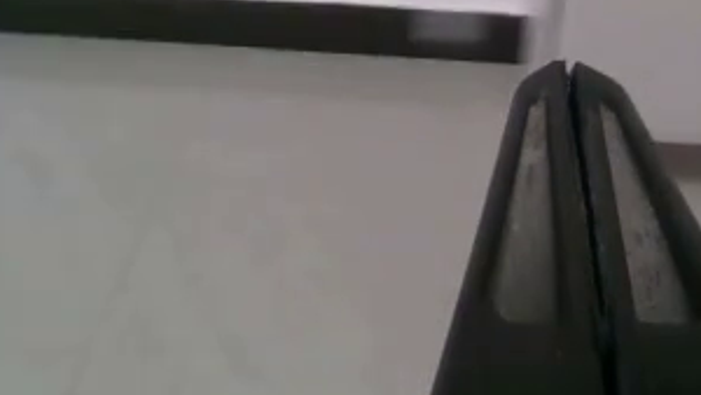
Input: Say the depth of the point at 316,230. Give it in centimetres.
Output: The point at 316,230 sits about 87.1 centimetres away.
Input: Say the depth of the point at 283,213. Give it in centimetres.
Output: The point at 283,213 sits about 88.7 centimetres away.
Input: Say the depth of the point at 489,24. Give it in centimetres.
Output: The point at 489,24 sits about 96.9 centimetres away.
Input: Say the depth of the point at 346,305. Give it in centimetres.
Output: The point at 346,305 sits about 81.4 centimetres away.
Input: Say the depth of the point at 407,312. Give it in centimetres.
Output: The point at 407,312 sits about 80.2 centimetres away.
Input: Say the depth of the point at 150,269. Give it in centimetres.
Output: The point at 150,269 sits about 86.3 centimetres away.
